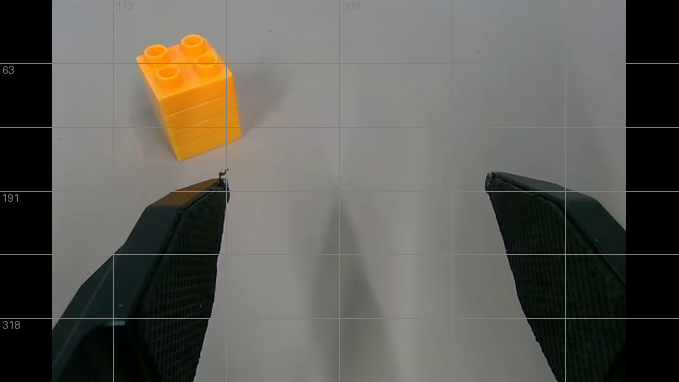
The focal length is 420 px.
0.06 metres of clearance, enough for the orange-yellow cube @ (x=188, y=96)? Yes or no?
Yes

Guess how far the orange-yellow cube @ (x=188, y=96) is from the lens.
Approximately 0.171 metres.

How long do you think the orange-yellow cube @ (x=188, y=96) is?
0.048 metres or so.

